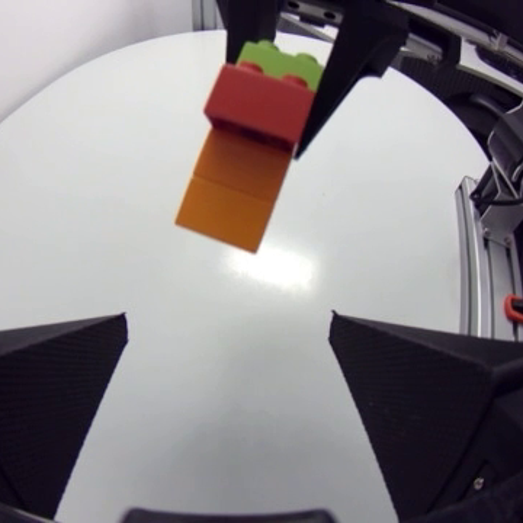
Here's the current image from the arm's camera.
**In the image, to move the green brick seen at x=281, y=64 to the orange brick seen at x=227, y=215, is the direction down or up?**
down

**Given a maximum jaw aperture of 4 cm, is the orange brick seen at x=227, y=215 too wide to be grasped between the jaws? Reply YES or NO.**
NO

